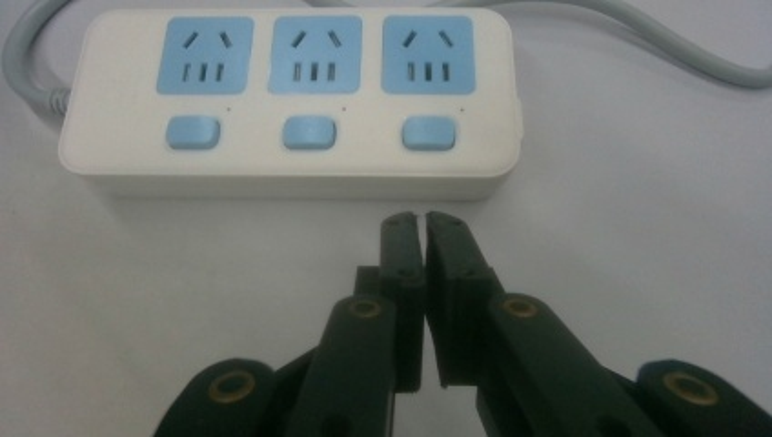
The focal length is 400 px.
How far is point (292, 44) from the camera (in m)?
0.151
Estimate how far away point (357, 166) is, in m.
0.139
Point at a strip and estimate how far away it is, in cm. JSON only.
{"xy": [288, 102], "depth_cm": 14.5}
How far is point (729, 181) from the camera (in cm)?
16.5
